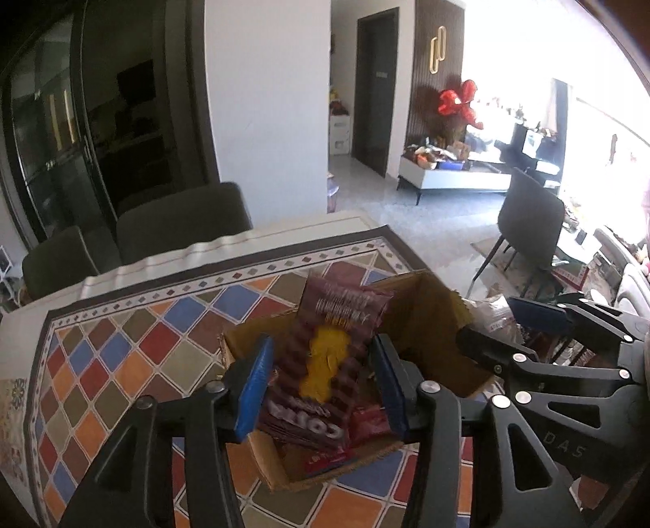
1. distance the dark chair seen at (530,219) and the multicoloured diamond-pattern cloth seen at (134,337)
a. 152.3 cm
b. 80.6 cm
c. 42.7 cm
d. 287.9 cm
a.
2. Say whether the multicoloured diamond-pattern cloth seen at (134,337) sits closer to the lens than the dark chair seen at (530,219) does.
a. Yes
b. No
a.
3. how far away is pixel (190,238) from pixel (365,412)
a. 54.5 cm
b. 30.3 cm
a.
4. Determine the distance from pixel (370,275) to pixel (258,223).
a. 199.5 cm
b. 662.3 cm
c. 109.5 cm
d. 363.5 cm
c.
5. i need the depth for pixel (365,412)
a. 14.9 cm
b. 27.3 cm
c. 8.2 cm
b.
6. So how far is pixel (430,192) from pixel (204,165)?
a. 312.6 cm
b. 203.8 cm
b.
